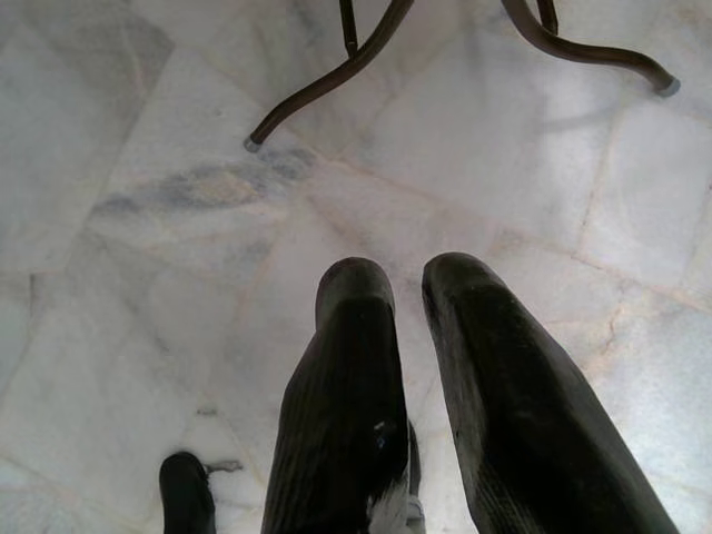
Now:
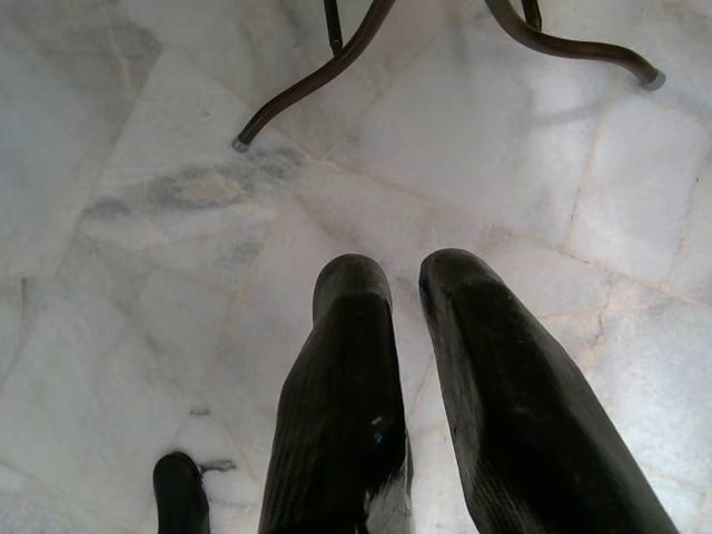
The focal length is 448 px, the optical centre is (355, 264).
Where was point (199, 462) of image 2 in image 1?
[205, 462]
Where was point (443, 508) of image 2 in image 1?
[450, 513]
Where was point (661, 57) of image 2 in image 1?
[675, 63]
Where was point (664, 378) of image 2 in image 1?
[675, 386]
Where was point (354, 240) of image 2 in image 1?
[364, 242]
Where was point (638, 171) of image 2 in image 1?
[650, 178]
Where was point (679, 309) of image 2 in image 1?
[691, 317]
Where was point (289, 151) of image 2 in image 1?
[301, 152]
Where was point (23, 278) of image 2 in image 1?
[32, 274]
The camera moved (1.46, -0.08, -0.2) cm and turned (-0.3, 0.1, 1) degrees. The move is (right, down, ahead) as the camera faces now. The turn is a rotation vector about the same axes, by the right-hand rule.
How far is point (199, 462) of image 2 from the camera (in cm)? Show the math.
Same point in image 1: (205, 462)
Lens distortion: small
With the camera's turn undone = (205, 462) rotated by (0.3, -0.1, -1) degrees = (208, 462)
Disparity in x = 208 - 199 = 9 px, too small to triangulate
Estimated depth ~ 66.5 cm
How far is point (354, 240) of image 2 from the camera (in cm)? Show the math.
Same point in image 1: (364, 242)
Lens distortion: small
With the camera's turn undone = (364, 242) rotated by (0.3, -0.1, -1) degrees = (363, 240)
Disparity in x = 363 - 354 = 9 px, too small to triangulate
Estimated depth ~ 68.3 cm
